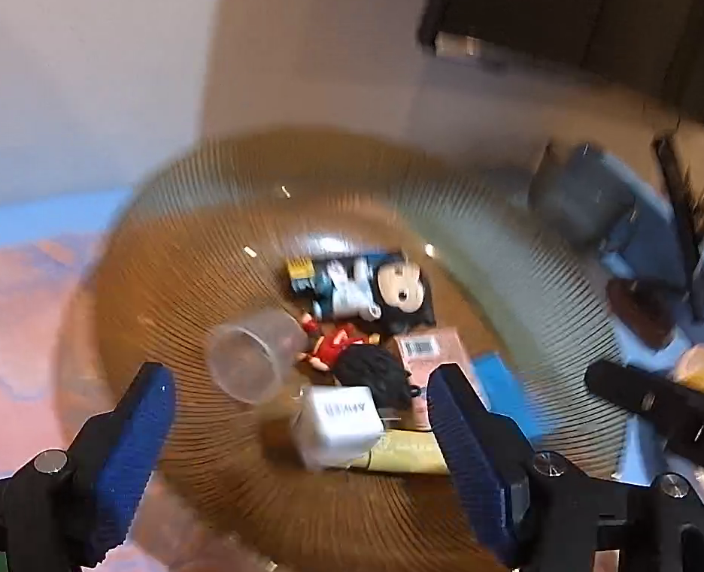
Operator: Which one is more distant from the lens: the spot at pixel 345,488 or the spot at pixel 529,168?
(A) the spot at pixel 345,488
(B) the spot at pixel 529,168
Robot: B
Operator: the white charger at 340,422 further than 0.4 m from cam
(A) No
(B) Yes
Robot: A
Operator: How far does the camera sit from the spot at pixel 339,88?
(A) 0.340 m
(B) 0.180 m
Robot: A
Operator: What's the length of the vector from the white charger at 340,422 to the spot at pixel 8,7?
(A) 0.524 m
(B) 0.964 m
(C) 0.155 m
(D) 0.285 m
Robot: D
